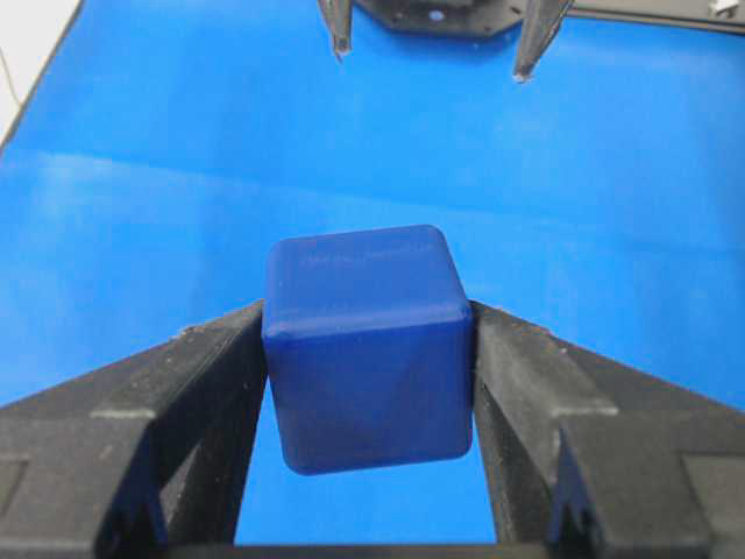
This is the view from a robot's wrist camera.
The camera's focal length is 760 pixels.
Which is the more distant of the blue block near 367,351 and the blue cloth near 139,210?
the blue cloth
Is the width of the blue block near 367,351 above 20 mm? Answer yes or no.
yes
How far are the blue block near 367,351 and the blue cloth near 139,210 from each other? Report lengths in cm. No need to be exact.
42 cm
